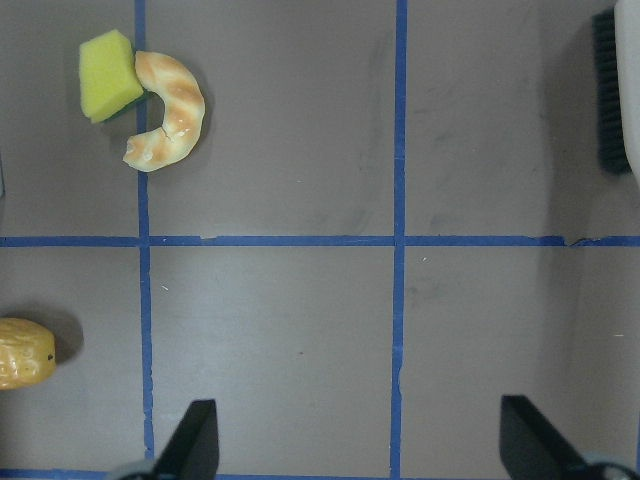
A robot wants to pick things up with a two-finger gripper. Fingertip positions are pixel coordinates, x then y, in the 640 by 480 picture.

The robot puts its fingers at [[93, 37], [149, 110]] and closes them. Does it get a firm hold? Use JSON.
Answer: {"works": true}

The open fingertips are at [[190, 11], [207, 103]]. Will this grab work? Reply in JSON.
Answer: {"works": false, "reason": "finger_hits_object"}

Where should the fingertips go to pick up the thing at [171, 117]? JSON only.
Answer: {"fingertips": [[147, 114], [148, 45]]}

